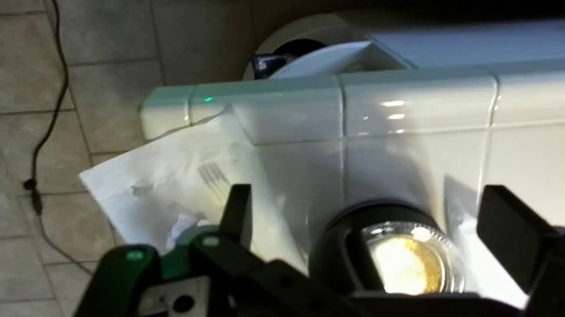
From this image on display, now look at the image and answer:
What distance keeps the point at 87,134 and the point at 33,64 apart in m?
0.26

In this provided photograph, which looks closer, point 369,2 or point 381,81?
point 381,81

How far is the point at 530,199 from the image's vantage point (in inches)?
18.85

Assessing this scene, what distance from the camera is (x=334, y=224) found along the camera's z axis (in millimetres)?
450

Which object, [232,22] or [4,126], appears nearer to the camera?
[232,22]

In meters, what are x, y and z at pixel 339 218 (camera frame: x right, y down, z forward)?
(0.062, 0.065, 0.460)

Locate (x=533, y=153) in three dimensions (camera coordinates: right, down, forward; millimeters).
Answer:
(271, -6, 456)

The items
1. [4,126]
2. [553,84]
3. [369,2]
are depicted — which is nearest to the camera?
[553,84]

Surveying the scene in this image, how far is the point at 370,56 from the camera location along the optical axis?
2.365 feet

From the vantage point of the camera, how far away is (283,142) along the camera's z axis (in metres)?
0.45

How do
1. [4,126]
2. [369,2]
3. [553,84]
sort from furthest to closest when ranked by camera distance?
[4,126] > [369,2] > [553,84]

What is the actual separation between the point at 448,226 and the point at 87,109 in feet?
4.01

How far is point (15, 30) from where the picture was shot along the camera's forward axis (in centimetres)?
125.7

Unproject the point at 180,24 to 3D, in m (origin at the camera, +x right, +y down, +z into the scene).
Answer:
(-0.301, -0.398, 1.252)

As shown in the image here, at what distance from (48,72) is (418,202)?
125.1 centimetres

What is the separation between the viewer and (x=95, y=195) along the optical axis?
0.44 m

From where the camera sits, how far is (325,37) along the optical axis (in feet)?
3.33

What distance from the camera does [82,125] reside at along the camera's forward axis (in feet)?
4.55

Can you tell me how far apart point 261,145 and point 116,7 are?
1005 millimetres

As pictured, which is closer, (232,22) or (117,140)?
(232,22)

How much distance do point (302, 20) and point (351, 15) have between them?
0.14 metres

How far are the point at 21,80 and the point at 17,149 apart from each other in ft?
0.82

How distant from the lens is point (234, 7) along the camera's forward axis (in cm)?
123.2
